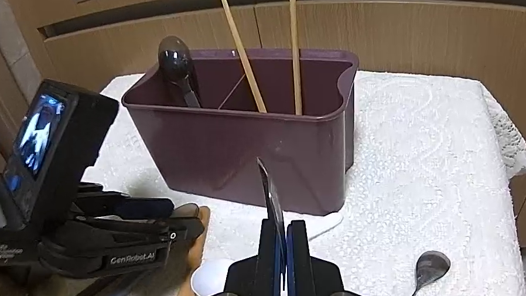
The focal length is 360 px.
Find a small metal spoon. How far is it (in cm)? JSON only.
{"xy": [431, 265], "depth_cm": 23.9}
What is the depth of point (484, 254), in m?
0.237
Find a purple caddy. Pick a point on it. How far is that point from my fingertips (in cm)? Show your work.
Where the fingertips would meet: at (285, 234), depth ≈ 12.9 cm
Purple caddy: at (238, 148), depth ≈ 27.0 cm
Forward = object depth - fingertip depth = 27.0 - 12.9 = 14.1 cm
Right of the fingertips ≈ -3.5 cm
Down from the fingertips ≈ -2.6 cm
Straight-line distance = √(forward² + right² + down²) = √(14.1² + (-3.5)² + (-2.6)²) = 14.8 cm
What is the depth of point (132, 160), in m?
0.390
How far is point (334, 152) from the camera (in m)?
0.252
